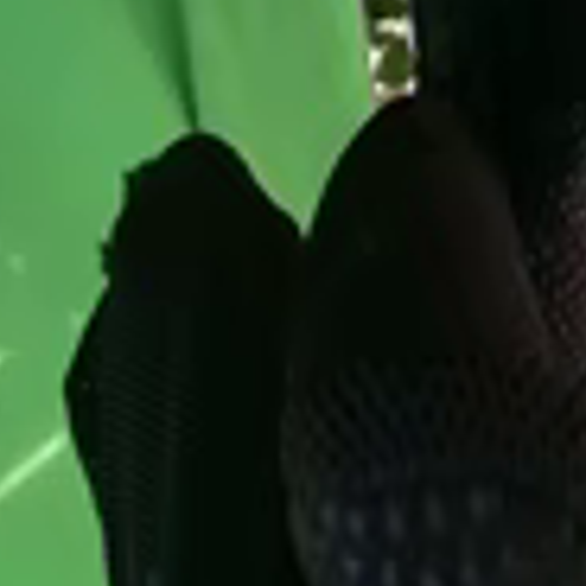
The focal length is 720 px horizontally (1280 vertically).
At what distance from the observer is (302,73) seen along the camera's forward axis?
138.9 centimetres

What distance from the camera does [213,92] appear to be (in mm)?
1294

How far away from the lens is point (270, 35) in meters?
1.349

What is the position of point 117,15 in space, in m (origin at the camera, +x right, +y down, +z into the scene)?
(-0.275, -0.251, 1.207)

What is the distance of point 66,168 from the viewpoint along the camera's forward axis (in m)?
1.183

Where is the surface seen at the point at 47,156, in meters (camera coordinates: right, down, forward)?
(-0.368, -0.119, 1.170)

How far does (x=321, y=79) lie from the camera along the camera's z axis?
4.649 feet

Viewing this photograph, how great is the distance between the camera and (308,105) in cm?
140.1

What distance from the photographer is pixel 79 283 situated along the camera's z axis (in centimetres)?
120.3

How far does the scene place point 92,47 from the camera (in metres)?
1.191

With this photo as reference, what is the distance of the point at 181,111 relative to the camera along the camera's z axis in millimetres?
1266

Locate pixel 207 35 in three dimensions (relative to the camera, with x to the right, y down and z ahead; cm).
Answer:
(-14.5, -25.3, 128.2)
